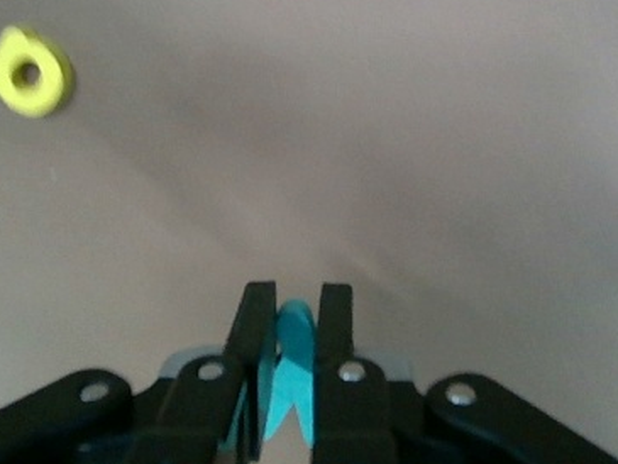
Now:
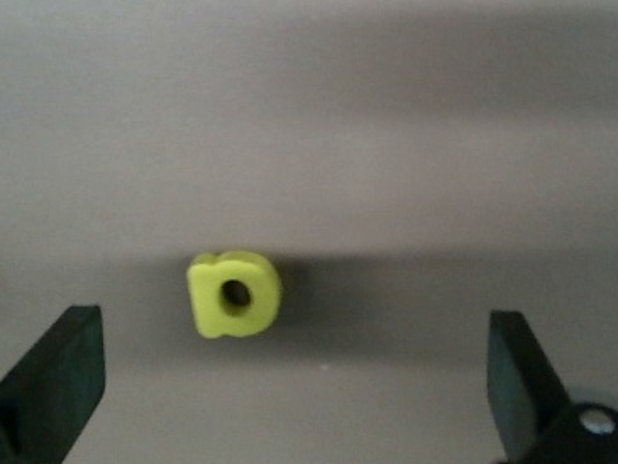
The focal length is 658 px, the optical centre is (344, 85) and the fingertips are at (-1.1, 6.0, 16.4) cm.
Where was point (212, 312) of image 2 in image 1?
[1, 73]
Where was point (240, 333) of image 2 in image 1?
[13, 105]
